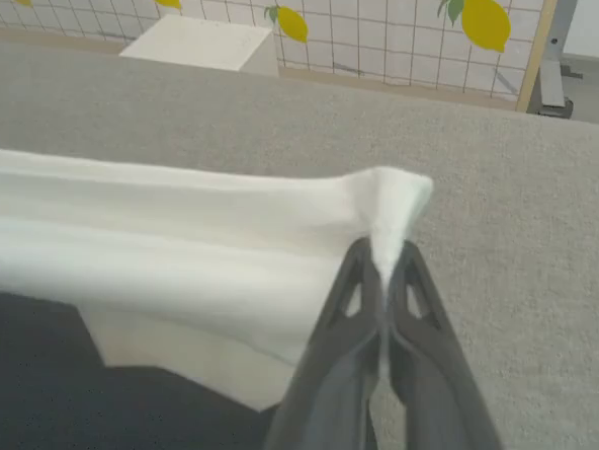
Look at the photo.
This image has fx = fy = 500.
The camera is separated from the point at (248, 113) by 0.362 metres.
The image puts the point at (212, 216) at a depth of 0.142 metres.
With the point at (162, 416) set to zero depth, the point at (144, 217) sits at -0.057 metres.
